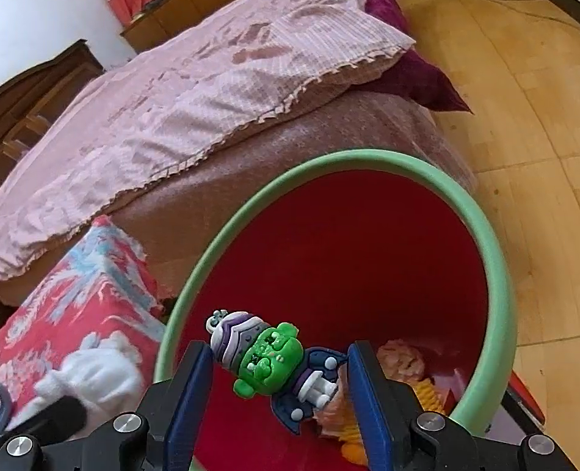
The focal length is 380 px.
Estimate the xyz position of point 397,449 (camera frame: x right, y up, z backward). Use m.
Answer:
(0.023, -0.044, -0.067)

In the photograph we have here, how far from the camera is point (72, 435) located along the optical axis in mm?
135

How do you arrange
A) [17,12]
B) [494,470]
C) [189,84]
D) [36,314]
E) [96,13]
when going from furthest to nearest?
[96,13]
[17,12]
[189,84]
[36,314]
[494,470]

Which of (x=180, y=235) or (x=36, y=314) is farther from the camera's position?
(x=180, y=235)

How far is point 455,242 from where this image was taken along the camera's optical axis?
23.1 centimetres

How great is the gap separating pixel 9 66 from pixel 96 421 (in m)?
2.825

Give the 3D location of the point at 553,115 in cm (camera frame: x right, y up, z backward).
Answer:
(79.3, 37.1, -89.6)

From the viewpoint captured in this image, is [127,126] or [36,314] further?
[127,126]

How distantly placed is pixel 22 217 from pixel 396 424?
1.420 m

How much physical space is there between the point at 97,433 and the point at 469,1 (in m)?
2.385

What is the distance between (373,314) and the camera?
0.378 metres

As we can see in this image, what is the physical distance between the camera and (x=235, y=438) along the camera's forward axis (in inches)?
10.15

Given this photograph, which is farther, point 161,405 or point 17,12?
point 17,12

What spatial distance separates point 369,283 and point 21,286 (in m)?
1.406

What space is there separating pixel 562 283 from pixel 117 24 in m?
3.647

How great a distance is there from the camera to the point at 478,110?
1066 mm

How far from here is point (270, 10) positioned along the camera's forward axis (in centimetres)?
106.7

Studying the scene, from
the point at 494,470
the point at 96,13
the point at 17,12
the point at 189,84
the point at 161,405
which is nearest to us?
the point at 494,470

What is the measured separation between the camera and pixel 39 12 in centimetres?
207.5

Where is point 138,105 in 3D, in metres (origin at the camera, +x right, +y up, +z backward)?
(-0.513, 0.448, -1.163)

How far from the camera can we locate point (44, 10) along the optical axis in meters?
2.116

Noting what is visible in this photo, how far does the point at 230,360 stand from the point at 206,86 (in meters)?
0.679

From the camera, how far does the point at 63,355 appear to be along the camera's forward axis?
0.288 meters
